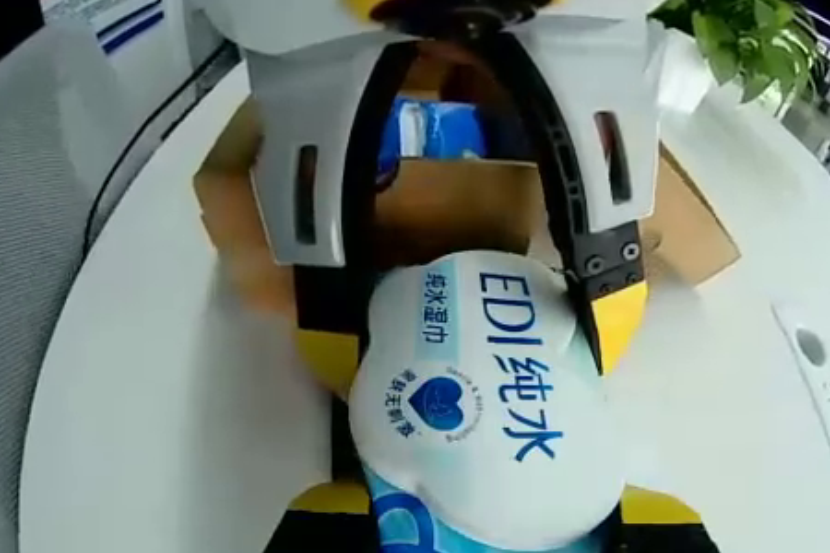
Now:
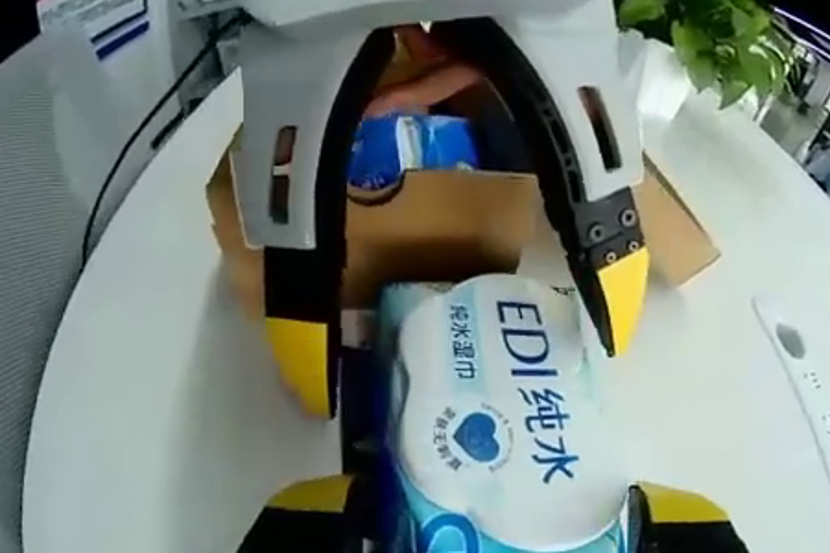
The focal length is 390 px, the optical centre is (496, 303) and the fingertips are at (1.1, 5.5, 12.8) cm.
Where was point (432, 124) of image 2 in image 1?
[439, 111]
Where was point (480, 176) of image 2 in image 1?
[485, 164]
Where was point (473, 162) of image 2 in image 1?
[479, 151]
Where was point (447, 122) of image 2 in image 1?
[455, 109]
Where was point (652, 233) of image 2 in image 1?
[668, 231]
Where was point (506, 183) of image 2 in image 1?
[512, 171]
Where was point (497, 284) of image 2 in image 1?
[484, 259]
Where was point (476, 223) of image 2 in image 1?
[477, 211]
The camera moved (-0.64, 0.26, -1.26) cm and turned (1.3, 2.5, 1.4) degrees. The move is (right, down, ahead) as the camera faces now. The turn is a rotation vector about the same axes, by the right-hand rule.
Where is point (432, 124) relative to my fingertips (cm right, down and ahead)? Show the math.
Match in image 1: (439, 111)
Lens distortion: large, but it has little effect on this depth
Without the rotation = (439, 111) rotated by (-1.3, -2.5, -1.4) degrees = (418, 122)
Parallax in x = 418 - 432 = -14 px
Pixels from centre = 418 - 496 = -78 px
Depth = (focal length × move right - pixels from centre × move ahead) / parallax = (390 × (-0.64) - (-78) × (-1.26)) / (-14) = (-249.6 - 98.28) / (-14) = -347.88 / (-14) = 24.8 cm
Right of the camera ≈ -4.5 cm
Down from the camera ≈ -12.4 cm
Offset = (right, down, depth) - fingertips = (-4.5, -12.4, 24.8) - (1.1, 5.5, 12.8) = (-5.6, -17.9, 12.0) cm
Between the fingers? no
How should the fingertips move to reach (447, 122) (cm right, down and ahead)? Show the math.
Match in image 1: (455, 109)
Lens distortion: large, but it has little effect on this depth
Without the rotation = (455, 109) rotated by (-1.3, -2.5, -1.4) degrees = (434, 120)
Parallax in x = 434 - 447 = -13 px
Pixels from centre = 434 - 496 = -62 px
Depth = (focal length × move right - pixels from centre × move ahead) / parallax = (390 × (-0.64) - (-62) × (-1.26)) / (-13) = (-249.6 - 78.12) / (-13) = -327.72 / (-13) = 25.2 cm
Right of the camera ≈ -3.5 cm
Down from the camera ≈ -12.8 cm
Offset = (right, down, depth) - fingertips = (-3.5, -12.8, 25.2) - (1.1, 5.5, 12.8) = (-4.6, -18.3, 12.4) cm
Between the fingers? no
